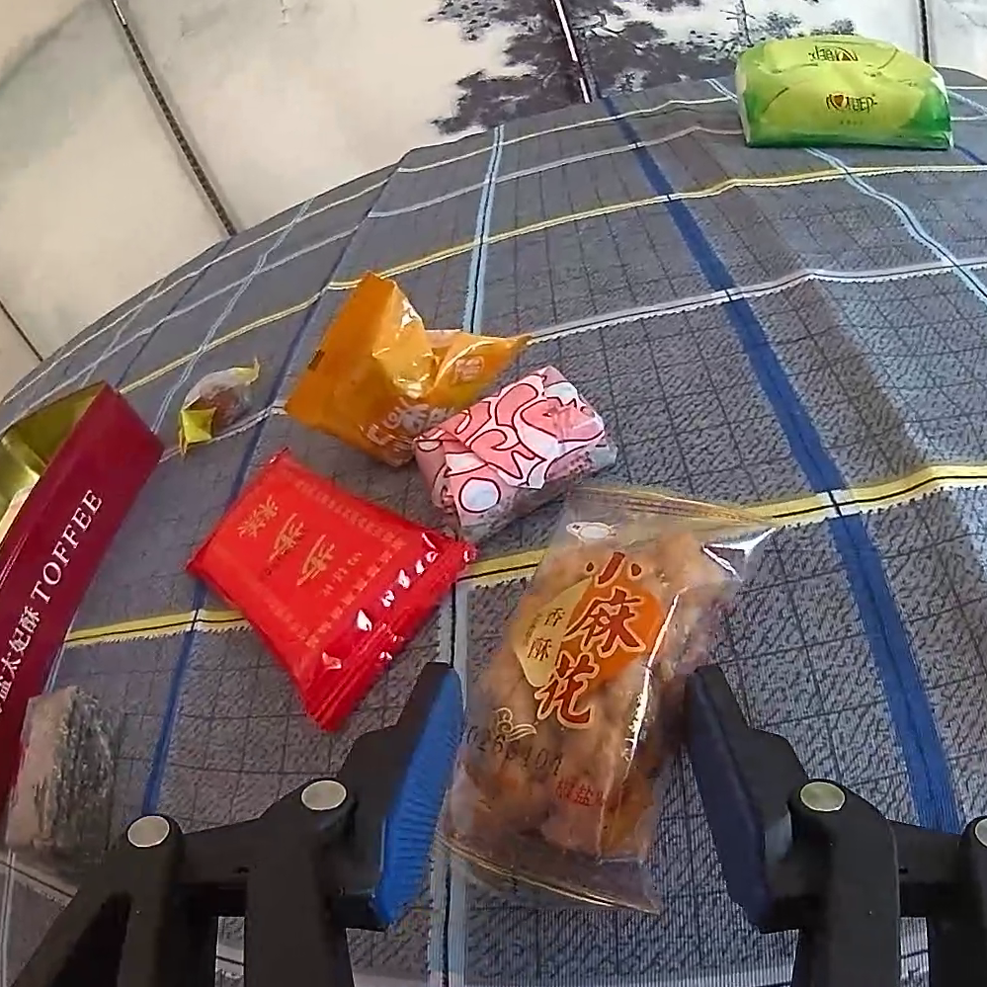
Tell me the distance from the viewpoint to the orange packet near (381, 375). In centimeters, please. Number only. 17.6
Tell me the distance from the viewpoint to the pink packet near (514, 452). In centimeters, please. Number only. 15.9
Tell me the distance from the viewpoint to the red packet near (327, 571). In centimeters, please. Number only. 16.5
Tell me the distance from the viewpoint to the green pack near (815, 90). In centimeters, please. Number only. 27.2
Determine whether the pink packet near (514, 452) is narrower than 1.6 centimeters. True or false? False
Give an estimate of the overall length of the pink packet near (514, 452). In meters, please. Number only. 0.050
